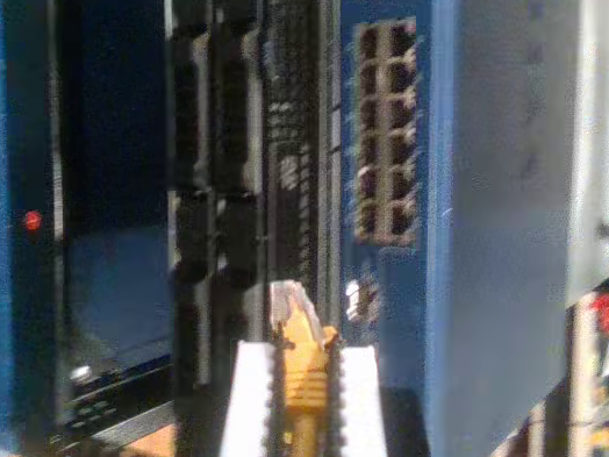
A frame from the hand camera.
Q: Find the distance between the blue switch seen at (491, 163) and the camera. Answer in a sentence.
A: The depth of the blue switch seen at (491, 163) is 0.329m.
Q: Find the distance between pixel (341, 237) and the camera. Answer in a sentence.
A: The depth of pixel (341, 237) is 0.303m.
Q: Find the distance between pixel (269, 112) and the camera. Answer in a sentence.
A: The depth of pixel (269, 112) is 0.303m.
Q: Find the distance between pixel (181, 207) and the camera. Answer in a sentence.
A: The depth of pixel (181, 207) is 0.337m.
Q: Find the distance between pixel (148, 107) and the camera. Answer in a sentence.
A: The depth of pixel (148, 107) is 0.468m.
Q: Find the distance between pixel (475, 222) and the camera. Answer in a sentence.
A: The depth of pixel (475, 222) is 0.319m.
